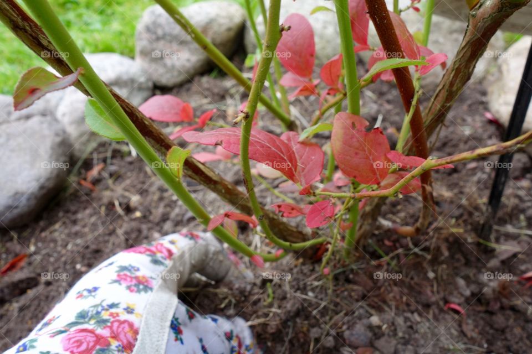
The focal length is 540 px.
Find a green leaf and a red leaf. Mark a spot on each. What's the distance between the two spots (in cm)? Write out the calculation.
Green leaf: pixel (39, 86), depth ≈ 21.0 cm
Red leaf: pixel (257, 147), depth ≈ 25.9 cm
Difference across the image ≈ 8.6 cm
Depth difference = 25.9 - 21.0 = 4.9 cm
Total distance = √(difference across the image² + depth difference²) = √(8.6² + 4.9²) = 9.9 cm
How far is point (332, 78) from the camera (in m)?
0.322
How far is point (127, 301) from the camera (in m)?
0.315
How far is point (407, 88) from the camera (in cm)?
28.6
